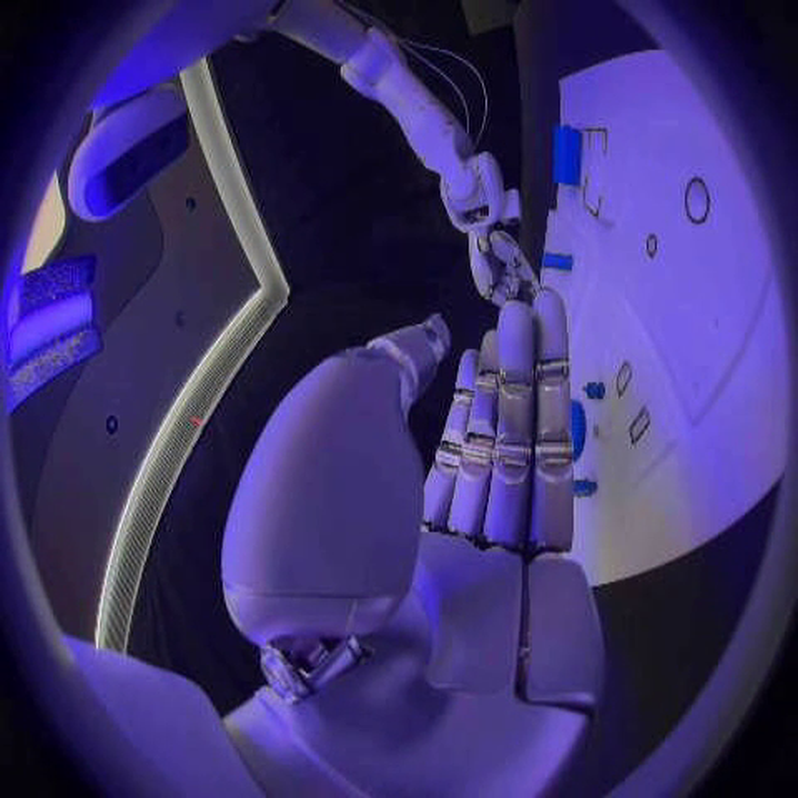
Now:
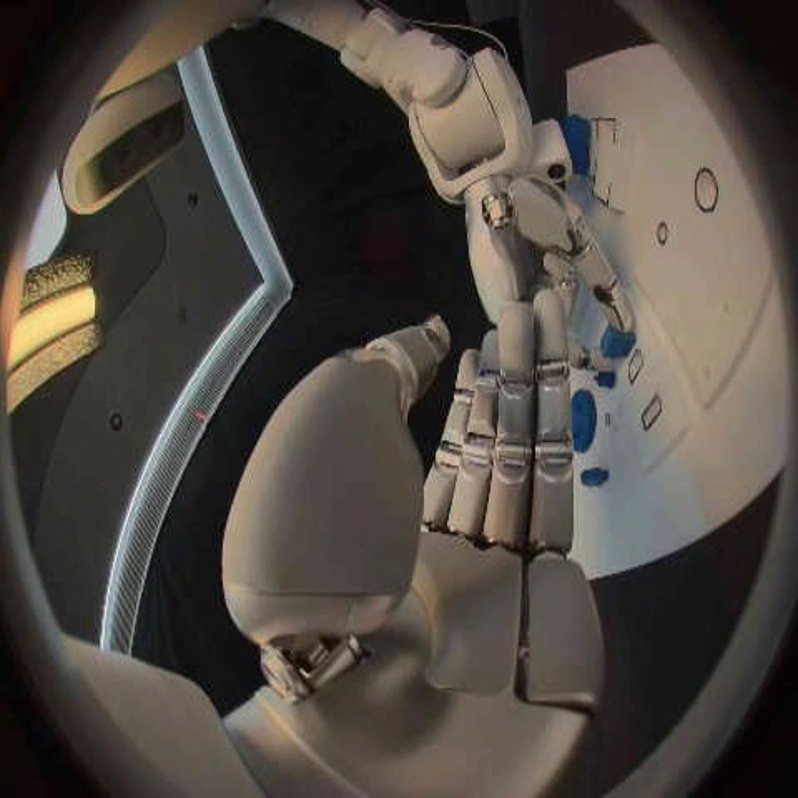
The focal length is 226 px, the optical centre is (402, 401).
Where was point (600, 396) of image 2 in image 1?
[589, 407]
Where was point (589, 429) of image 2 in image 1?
[579, 439]
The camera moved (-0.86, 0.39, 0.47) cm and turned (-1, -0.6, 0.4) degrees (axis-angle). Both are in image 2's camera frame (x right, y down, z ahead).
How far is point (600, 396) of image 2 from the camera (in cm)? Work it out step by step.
Match in image 1: (589, 407)
Lens distortion: too large to triangulate
Estimated depth ≈ 18.1 cm
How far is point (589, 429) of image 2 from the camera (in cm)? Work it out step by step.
Match in image 1: (579, 439)
Lens distortion: too large to triangulate
Estimated depth ≈ 18.9 cm
